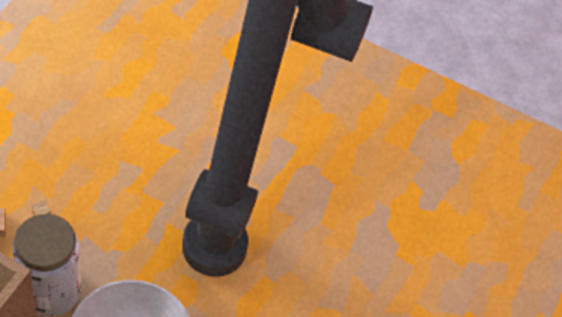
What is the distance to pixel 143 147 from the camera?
1682mm

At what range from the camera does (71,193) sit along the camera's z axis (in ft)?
5.309

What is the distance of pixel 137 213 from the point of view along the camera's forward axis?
5.301ft

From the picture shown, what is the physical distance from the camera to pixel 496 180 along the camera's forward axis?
173.6 cm

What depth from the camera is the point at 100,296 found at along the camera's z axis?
1498 millimetres

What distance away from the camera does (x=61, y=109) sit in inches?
66.93
